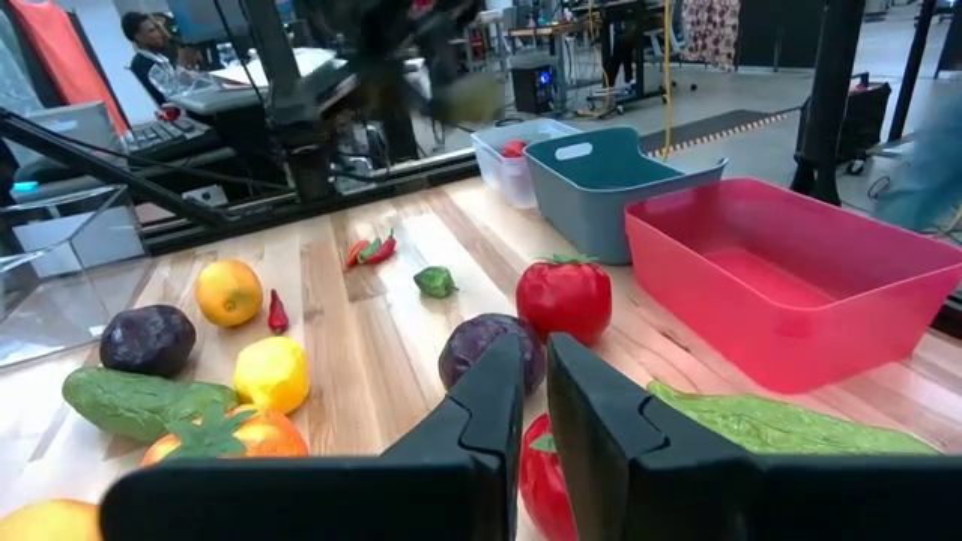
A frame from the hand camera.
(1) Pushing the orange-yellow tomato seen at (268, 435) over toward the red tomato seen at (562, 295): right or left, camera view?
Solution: right
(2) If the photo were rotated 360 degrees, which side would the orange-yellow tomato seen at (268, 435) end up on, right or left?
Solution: left
